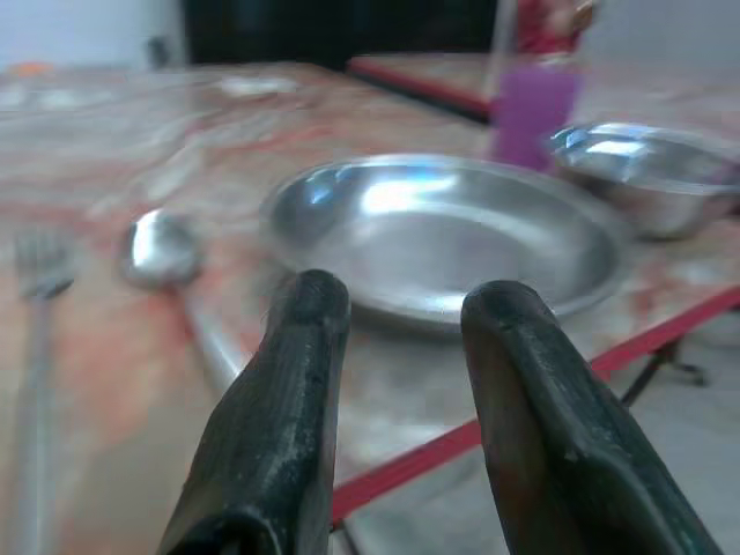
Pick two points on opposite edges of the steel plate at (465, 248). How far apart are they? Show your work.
Physical span ≈ 18.2 cm
Edge pixels: (264, 217), (623, 274)
Span in the image = √((623 - 264)² + (274 - 217)²) = 363 px
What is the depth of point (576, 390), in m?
0.06
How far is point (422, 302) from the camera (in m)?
0.24
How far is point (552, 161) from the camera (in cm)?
31.6
